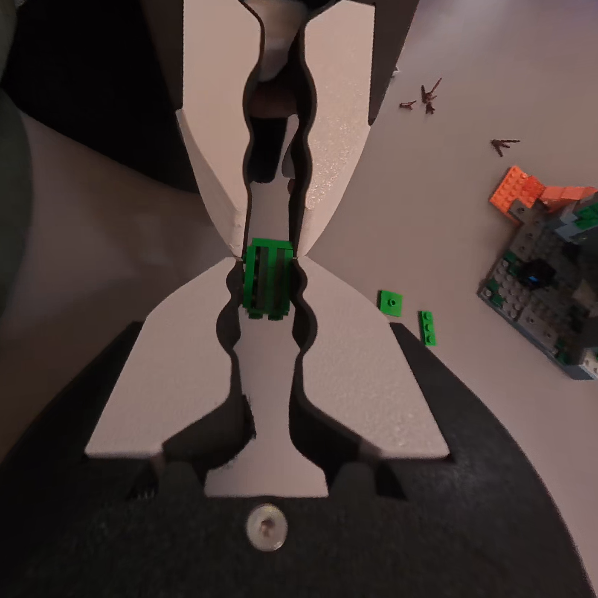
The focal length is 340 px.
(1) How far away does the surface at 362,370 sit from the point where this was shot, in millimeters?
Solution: The surface at 362,370 has a depth from the camera of 82 mm.
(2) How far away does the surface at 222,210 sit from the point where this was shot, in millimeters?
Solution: The surface at 222,210 has a depth from the camera of 123 mm.
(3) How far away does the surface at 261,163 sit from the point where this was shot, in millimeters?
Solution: The surface at 261,163 has a depth from the camera of 227 mm.
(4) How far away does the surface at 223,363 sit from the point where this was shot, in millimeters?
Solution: The surface at 223,363 has a depth from the camera of 81 mm.
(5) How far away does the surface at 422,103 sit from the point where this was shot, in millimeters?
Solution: The surface at 422,103 has a depth from the camera of 307 mm.
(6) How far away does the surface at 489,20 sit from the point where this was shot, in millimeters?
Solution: The surface at 489,20 has a depth from the camera of 364 mm.
